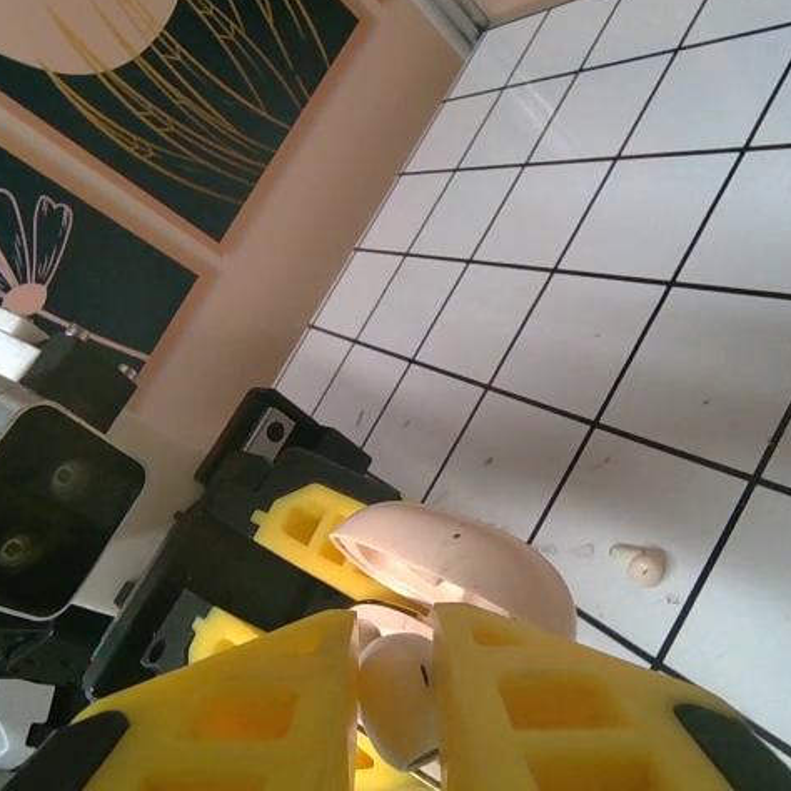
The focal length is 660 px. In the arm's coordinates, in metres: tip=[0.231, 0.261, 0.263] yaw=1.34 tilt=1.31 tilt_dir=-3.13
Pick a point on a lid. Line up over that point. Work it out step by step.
Lid: pixel (434, 556)
Going straight down, the gripper lands at: (394, 640)
Error right in the picture ~ 0.001 m
Error up in the picture ~ 0.017 m
Picture right, in the arm's axes = (cos(yaw), sin(yaw)) = (cos(1.34), sin(1.34)) = (0.229, 0.973)
Picture up, in the arm's axes = (-sin(yaw), cos(yaw)) = (-0.973, 0.229)
Move = error right * picture right + error up * picture up = 0.001 * (0.229, 0.973) + 0.017 * (-0.973, 0.229) = (-0.016, 0.005) m
Goal = tip + move = (0.231, 0.261) + (-0.016, 0.005) = (0.215, 0.266) m
Distance to move = sqrt((-0.016)**2 + 0.005**2) = 0.017 m
Lined up already (within 0.02 m)? 0.017 < 0.02, so yes
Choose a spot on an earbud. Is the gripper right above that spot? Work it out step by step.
Earbud: pixel (398, 698)
Going straight down, the gripper lands at: (394, 640)
Error right in the picture ~ 0.002 m
Error up in the picture ~ -0.010 m
Picture right, in the arm's axes = (cos(yaw), sin(yaw)) = (cos(1.34), sin(1.34)) = (0.229, 0.973)
Picture up, in the arm's axes = (-sin(yaw), cos(yaw)) = (-0.973, 0.229)
Move = error right * picture right + error up * picture up = 0.002 * (0.229, 0.973) + (-0.010) * (-0.973, 0.229) = (0.010, 0.000) m
Goal = tip + move = (0.231, 0.261) + (0.010, 0.000) = (0.241, 0.261) m
Distance to move = sqrt(0.010**2 + 0.000**2) = 0.010 m
Lined up (within 0.02 m)? 0.010 < 0.02, so yes
